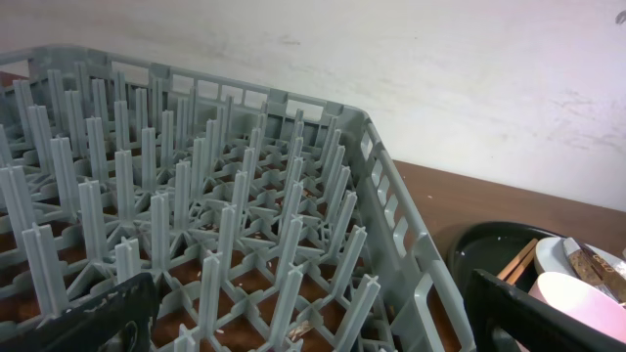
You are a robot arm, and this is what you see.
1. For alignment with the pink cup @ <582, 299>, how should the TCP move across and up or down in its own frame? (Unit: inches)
right: 9.2 inches, down: 5.7 inches
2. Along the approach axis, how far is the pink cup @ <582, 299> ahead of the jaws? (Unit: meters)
~0.129 meters
